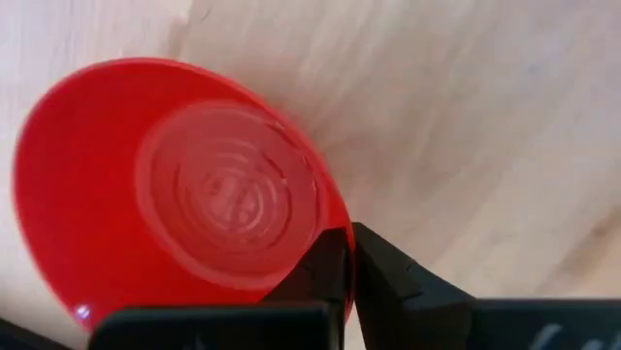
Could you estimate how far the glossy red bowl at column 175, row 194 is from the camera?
I'd estimate 5.3 inches.

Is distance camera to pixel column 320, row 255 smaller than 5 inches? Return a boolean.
true

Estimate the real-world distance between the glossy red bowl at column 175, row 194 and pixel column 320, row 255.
About 3.3 inches apart.

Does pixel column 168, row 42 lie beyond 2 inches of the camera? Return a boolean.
true

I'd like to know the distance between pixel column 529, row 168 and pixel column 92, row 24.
They're about 7.3 inches apart.

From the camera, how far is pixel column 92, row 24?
It's roughly 4.9 inches from the lens.

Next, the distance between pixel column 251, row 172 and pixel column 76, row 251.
2.9 inches or so.

